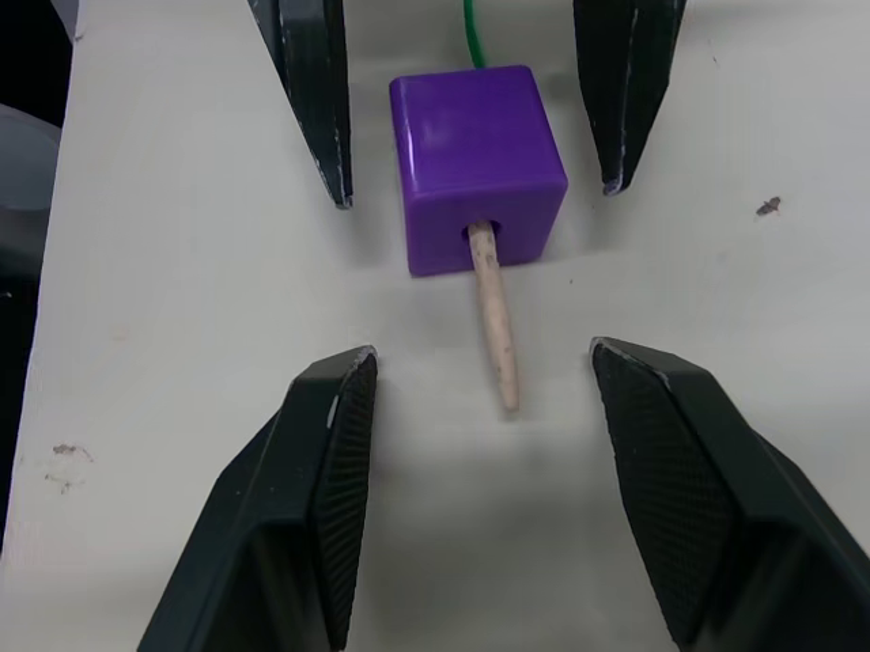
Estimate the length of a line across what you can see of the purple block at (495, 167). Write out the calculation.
Real size: about 2.7 cm
Opposite edges: (402, 177), (558, 161)
Apparent size = sqrt((558 - 402)^2 + (177 - 161)^2) = 157 px
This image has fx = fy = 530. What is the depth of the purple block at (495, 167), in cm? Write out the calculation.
Distance from the camera = focal length * real size / apparent size = 530 * 2.7 / 157 = 9.1 cm
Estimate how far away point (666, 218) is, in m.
0.113
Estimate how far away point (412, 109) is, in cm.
9.6
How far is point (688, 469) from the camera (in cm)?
6.9
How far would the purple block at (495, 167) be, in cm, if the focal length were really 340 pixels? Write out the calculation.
Distance from the camera = focal length * real size / apparent size = 340 * 2.7 / 157 = 5.8 cm
